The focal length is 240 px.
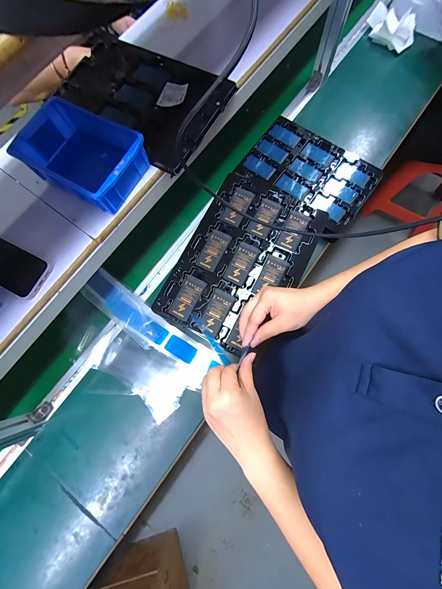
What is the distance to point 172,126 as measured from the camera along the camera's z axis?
468 millimetres

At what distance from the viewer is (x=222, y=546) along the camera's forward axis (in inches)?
45.12

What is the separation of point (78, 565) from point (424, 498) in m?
0.69

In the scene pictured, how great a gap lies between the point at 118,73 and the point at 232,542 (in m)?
1.83

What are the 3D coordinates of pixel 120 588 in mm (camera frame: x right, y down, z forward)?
(-338, 989, 817)

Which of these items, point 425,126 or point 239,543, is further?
point 239,543

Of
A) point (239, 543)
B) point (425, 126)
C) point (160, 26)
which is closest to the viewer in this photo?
point (160, 26)

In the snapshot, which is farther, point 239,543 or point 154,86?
point 239,543

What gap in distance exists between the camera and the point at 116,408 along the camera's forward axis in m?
0.56

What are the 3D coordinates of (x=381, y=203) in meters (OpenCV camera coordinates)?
(0.790, -0.447, 1.197)

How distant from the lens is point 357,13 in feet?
3.55

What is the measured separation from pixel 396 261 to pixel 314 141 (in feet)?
1.91

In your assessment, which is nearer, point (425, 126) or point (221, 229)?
point (221, 229)

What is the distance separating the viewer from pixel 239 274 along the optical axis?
46.3 centimetres

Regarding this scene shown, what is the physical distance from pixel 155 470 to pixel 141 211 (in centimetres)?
55.9

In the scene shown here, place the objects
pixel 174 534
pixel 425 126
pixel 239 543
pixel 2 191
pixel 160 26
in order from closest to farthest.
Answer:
pixel 2 191, pixel 160 26, pixel 425 126, pixel 174 534, pixel 239 543

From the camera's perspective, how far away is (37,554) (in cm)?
50.4

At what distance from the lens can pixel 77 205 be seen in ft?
1.42

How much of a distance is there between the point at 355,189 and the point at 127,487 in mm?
874

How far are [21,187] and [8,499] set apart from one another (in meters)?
0.64

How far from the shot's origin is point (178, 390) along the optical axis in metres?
0.57

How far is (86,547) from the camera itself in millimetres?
499

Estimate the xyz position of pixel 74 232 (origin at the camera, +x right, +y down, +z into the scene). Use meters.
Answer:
(-0.255, -0.107, 0.423)
